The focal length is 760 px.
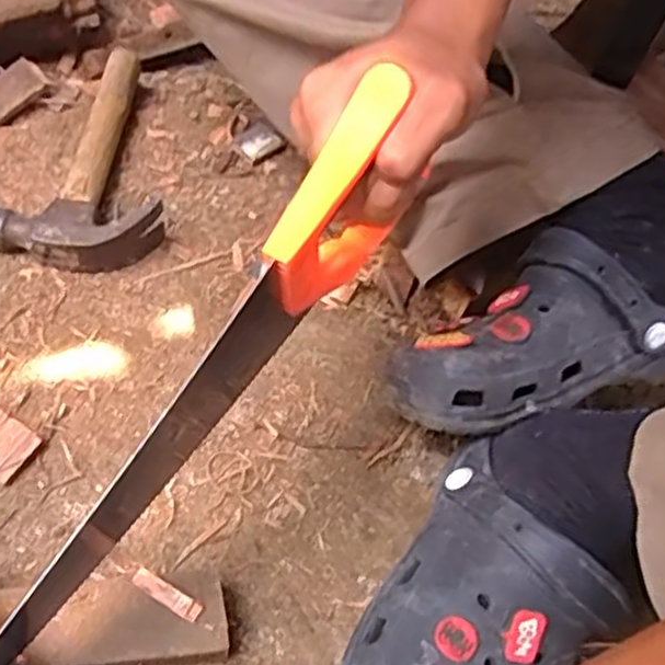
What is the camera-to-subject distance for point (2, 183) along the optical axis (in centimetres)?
59.0

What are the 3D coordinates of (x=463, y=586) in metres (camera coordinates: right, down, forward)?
(0.064, 0.128, 0.380)

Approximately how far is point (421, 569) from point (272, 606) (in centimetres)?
9.3

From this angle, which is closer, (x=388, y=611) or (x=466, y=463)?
(x=388, y=611)

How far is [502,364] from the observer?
0.46 m

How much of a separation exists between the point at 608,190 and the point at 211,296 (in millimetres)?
261

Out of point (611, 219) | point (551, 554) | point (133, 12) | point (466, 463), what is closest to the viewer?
point (551, 554)

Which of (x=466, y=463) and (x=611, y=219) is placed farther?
(x=611, y=219)

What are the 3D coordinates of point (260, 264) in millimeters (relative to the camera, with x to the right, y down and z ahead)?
(-57, -48, 578)

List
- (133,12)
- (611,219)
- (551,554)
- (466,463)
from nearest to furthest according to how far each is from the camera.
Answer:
(551,554) < (466,463) < (611,219) < (133,12)

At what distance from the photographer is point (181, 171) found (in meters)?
0.63

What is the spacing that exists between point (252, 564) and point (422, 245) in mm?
255

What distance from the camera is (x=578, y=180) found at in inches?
20.44

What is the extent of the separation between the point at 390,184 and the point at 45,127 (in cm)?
39.3

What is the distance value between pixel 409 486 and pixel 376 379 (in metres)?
0.08

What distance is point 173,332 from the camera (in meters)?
0.53

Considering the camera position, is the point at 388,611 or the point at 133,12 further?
the point at 133,12

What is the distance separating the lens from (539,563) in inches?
14.90

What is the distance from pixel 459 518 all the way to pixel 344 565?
0.257 feet

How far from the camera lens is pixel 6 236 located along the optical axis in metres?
0.53

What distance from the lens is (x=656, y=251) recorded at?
528 millimetres

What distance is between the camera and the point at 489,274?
58.0 cm

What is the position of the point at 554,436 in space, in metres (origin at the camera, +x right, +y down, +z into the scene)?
(0.119, 0.061, 0.445)
